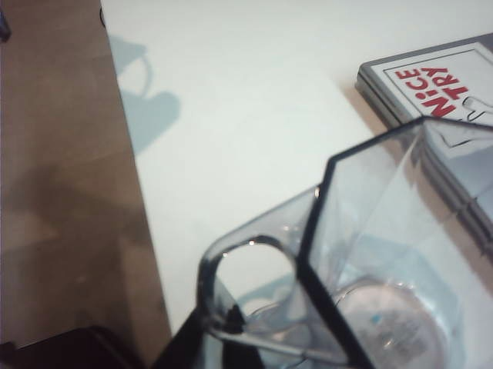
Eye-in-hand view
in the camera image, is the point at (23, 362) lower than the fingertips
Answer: Yep.
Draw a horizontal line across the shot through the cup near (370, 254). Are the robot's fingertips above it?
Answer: Nope.
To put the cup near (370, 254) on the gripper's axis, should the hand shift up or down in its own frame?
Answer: Down.
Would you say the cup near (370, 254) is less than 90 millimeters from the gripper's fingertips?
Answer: Nope.
